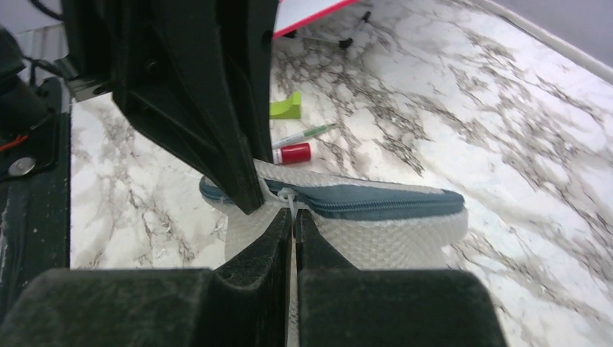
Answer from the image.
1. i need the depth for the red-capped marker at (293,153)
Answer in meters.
0.360 m
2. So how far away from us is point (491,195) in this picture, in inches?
13.2 in
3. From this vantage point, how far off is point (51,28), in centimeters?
59.4 cm
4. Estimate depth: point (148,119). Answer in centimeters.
15.1 cm
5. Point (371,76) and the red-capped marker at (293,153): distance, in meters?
0.193 m
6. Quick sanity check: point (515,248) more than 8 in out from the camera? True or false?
true
